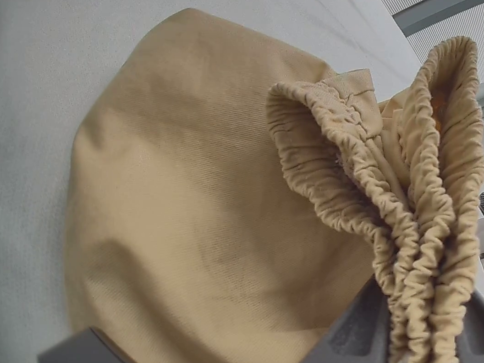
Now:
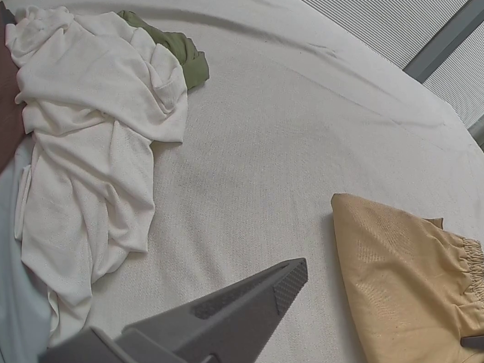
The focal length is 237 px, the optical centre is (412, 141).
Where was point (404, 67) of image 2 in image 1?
[391, 13]
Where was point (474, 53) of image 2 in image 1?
[465, 30]
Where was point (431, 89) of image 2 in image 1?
[407, 49]
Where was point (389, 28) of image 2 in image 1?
out of view
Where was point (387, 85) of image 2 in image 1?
[364, 14]
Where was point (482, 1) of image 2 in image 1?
out of view
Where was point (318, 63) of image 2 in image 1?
out of view
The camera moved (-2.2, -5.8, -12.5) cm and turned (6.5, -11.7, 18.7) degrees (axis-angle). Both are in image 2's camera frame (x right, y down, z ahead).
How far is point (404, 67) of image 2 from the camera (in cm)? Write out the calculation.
Same point in image 1: (391, 13)
Lens distortion: too large to triangulate
Estimated depth ≈ 148.2 cm
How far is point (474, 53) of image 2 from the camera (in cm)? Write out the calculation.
Same point in image 1: (465, 30)
Lens distortion: too large to triangulate
Estimated depth ≈ 144.1 cm
